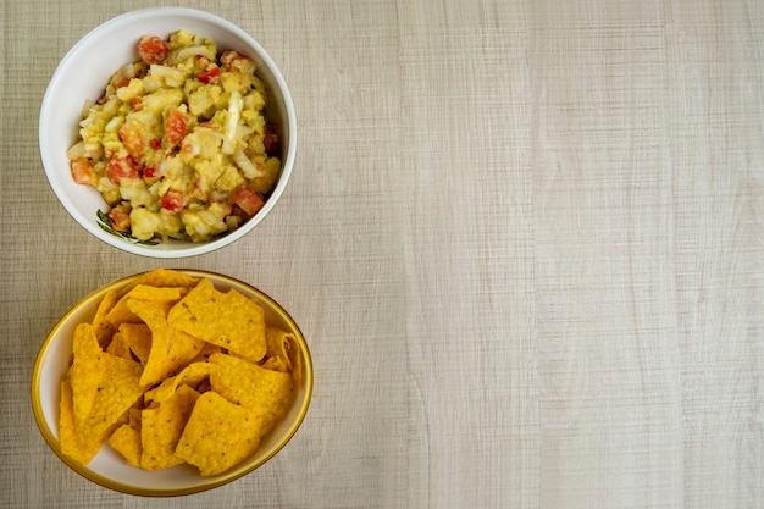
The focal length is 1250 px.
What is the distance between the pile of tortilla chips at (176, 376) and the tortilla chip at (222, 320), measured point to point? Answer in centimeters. 4.5
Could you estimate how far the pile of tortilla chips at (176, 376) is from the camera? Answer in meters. 0.774
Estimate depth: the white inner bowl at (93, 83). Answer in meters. 0.790
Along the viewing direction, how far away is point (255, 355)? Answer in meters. 0.785
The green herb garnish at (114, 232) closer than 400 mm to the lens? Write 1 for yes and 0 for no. 0
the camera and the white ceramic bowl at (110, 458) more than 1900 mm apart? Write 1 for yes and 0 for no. 0
